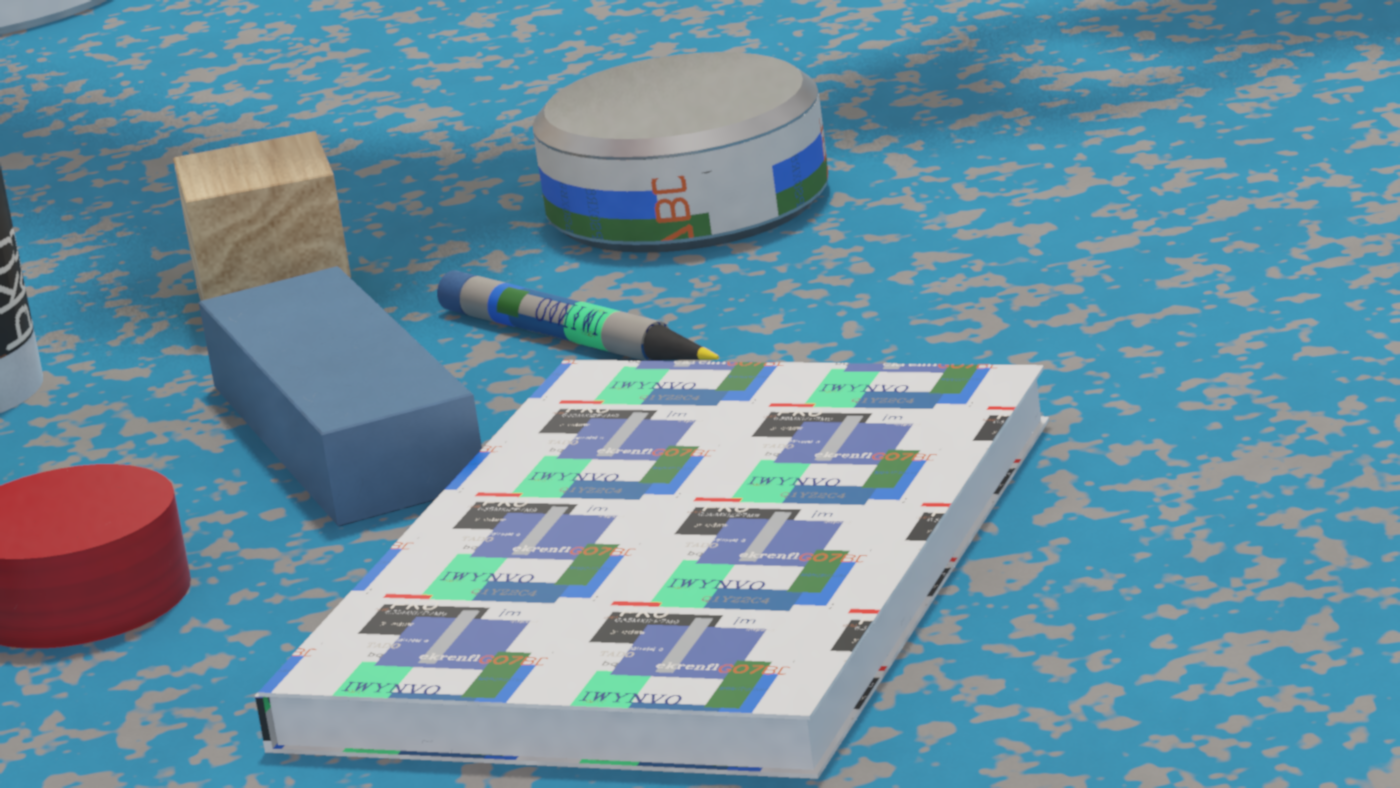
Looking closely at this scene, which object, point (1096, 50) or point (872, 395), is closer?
point (872, 395)

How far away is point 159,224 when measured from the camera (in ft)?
4.278

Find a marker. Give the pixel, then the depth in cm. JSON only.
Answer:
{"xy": [566, 319], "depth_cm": 115.7}

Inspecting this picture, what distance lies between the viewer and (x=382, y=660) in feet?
3.126

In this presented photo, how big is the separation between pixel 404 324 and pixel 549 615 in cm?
24.6

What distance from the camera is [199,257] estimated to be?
119.4cm

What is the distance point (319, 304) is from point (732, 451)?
157 mm

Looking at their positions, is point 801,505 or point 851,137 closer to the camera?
point 801,505

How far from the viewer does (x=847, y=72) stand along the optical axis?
135.6cm

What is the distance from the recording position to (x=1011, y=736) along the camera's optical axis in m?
0.912

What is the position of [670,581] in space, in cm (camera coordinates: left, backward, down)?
(0.7, -97.2, 4.3)

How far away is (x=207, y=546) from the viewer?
1.065m

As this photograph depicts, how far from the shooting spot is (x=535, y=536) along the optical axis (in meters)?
1.006

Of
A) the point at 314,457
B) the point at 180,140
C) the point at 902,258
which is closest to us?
the point at 314,457

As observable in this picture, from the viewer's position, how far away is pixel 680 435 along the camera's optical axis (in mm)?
1053

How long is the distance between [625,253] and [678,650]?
0.999 ft

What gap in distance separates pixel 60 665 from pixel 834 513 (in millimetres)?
189

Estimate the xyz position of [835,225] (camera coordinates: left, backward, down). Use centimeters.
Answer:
(-3.9, -122.4, -4.9)
